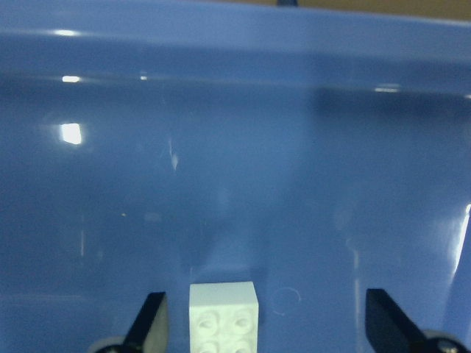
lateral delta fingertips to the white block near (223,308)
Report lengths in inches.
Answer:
left by 0.7 inches
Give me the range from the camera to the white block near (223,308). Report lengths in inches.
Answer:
5.8 inches
